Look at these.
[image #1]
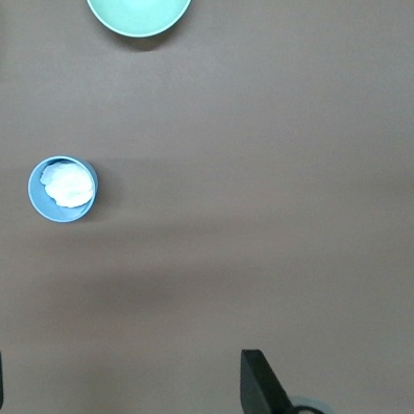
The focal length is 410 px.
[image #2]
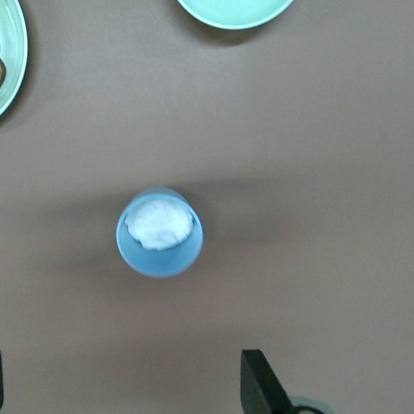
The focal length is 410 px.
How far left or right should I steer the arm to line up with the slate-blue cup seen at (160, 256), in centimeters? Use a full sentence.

Compared with the fingertips, the slate-blue cup seen at (160, 256) sits off to the side by 2.4 cm right.

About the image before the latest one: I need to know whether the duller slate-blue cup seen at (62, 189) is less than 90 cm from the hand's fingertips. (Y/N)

Y

